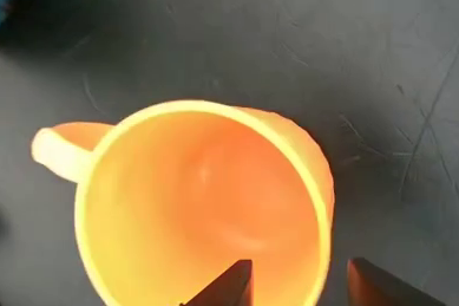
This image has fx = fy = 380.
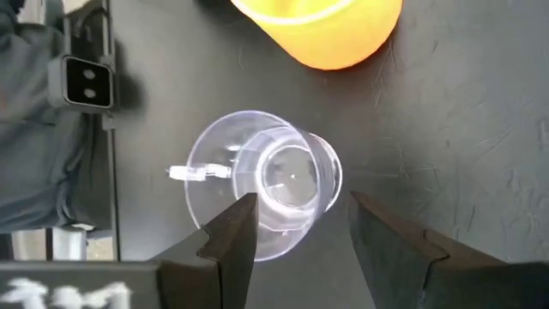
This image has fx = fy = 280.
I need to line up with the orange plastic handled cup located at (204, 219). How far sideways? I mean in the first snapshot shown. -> left 3.9 centimetres
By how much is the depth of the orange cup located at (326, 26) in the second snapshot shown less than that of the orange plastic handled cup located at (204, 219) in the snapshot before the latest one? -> 6.2 centimetres
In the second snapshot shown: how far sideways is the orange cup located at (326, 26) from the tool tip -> right 1.2 centimetres
